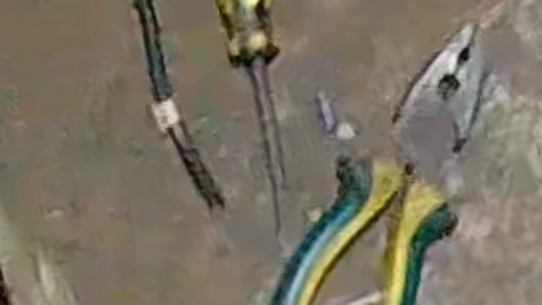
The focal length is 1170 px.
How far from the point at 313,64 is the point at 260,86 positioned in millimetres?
24

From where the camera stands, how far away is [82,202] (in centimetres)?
48.4

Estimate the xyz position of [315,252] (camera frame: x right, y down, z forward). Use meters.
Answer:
(0.018, 0.040, 0.465)

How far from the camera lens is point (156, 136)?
487mm

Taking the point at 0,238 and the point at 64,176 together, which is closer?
the point at 0,238

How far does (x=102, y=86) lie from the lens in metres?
0.491

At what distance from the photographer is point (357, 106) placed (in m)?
0.494

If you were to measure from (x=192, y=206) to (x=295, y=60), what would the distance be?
7.5cm

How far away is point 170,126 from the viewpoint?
48.7 cm

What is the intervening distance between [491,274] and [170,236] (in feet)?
0.440

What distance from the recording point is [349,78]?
0.494 m

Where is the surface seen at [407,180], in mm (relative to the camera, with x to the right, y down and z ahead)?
(55, 11, 473)

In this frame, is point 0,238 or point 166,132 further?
point 166,132

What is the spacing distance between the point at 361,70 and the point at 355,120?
2.1cm

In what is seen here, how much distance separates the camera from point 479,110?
0.480m

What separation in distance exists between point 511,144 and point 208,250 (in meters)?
0.133

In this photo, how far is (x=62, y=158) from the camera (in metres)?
0.486

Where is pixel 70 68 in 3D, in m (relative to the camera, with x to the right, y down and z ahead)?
(-0.085, -0.035, 0.493)

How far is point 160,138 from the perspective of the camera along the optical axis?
1.598 feet

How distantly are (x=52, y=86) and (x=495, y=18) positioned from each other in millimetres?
188
